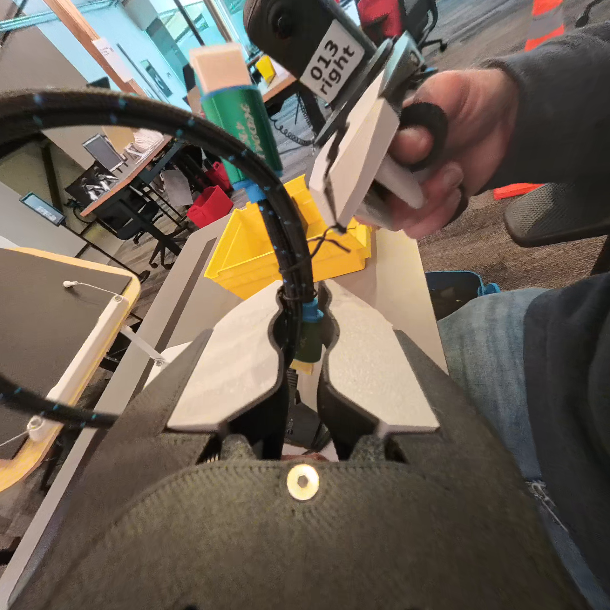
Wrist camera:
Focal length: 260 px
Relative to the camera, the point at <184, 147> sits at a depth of 9.9 ft.
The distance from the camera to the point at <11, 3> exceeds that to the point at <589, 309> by 11.9 ft.
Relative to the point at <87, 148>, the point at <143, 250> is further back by 4.1 ft.
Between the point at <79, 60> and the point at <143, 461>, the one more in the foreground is the point at <143, 461>.
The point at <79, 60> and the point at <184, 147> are 13.3 ft apart.
